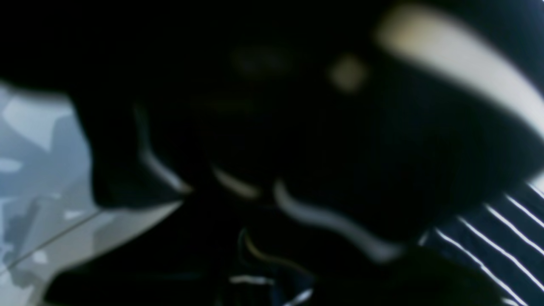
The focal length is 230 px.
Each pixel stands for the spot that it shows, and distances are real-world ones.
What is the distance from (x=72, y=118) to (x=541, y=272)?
0.436 meters

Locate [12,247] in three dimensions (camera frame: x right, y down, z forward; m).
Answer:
(-0.199, 0.072, 0.174)

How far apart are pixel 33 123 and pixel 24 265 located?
127mm

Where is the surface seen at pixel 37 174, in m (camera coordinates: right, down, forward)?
(-0.202, 0.018, 0.197)

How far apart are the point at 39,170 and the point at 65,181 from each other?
0.027 m

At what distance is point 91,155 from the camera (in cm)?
20.5

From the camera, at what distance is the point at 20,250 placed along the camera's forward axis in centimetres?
17.3

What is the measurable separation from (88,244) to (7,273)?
0.189ft

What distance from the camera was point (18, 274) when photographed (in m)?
0.167

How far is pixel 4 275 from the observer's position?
16.6 cm

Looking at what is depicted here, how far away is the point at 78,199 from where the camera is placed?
7.51 inches

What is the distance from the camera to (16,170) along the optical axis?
0.197 meters

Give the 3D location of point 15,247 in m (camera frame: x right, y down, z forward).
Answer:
(-0.197, 0.072, 0.174)

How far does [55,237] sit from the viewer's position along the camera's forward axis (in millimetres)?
179

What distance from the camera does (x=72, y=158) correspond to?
204 millimetres

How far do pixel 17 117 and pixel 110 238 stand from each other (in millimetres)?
159

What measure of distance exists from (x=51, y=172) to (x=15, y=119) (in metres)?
0.073

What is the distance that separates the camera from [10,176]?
195mm
